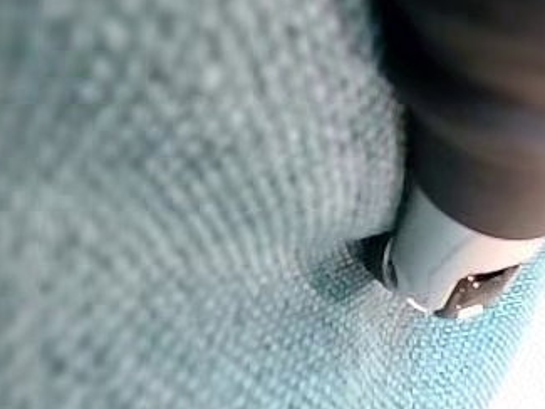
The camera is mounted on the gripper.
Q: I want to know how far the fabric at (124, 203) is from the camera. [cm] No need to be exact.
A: 6
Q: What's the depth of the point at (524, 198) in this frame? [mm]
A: 67
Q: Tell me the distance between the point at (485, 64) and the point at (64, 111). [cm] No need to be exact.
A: 5
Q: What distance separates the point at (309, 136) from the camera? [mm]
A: 68
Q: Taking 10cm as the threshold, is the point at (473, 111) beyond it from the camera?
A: no
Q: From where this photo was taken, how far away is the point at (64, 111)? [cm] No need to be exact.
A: 7
